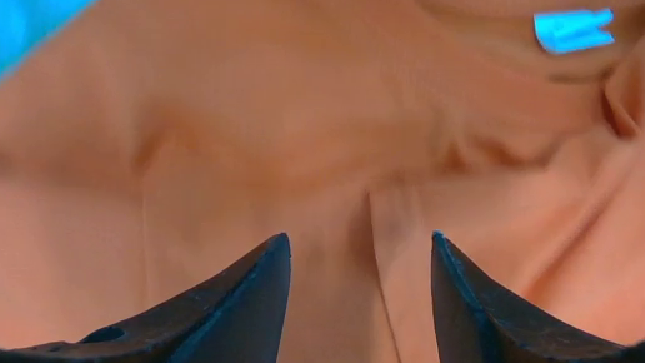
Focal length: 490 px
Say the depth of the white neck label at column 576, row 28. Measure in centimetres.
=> Approximately 19.6 centimetres.
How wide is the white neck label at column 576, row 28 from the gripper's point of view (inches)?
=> Approximately 0.6 inches.
